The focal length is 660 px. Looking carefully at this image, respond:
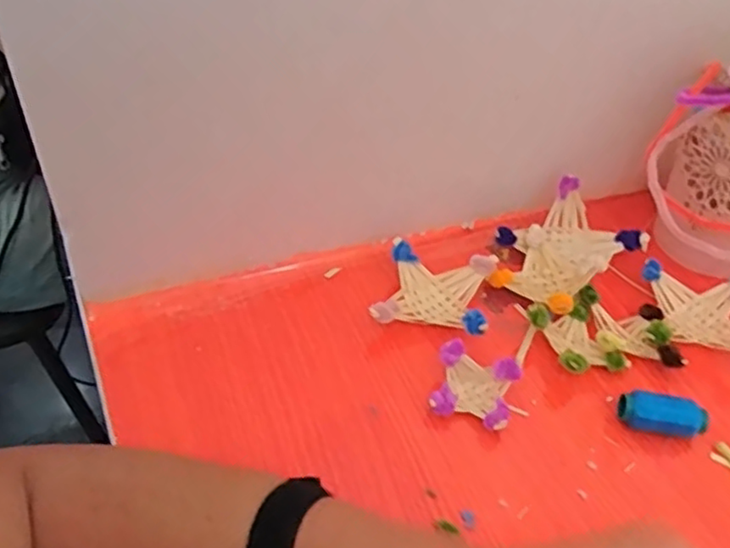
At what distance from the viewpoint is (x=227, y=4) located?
0.59m

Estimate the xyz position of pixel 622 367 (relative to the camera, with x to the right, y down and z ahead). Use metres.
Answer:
(0.192, 0.070, 0.489)

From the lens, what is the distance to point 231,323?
50.3 cm

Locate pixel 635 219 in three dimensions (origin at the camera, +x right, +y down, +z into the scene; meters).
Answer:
(0.266, -0.054, 0.646)

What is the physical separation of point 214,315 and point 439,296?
178mm

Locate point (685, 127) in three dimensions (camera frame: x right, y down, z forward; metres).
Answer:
(0.252, -0.115, 0.517)

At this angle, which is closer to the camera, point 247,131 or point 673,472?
point 673,472

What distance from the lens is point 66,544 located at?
0.28 m

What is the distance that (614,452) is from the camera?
1.451ft

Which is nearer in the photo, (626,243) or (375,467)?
(375,467)

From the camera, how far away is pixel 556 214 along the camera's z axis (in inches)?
22.67

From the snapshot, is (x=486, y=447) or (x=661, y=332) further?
(x=661, y=332)

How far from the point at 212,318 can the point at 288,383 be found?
3.61 inches

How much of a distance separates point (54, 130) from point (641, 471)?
549mm

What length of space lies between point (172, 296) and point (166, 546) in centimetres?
24.3

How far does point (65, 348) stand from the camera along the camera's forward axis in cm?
96.2

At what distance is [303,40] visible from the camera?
0.71 meters

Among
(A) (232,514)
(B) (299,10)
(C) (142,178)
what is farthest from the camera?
(C) (142,178)

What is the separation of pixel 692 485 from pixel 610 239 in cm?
21.8

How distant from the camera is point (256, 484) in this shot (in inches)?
11.89

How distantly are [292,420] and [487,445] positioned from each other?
0.439 ft

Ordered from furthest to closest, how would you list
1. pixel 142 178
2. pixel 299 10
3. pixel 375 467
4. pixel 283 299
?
pixel 142 178 > pixel 299 10 > pixel 283 299 > pixel 375 467

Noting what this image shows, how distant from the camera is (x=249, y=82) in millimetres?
697
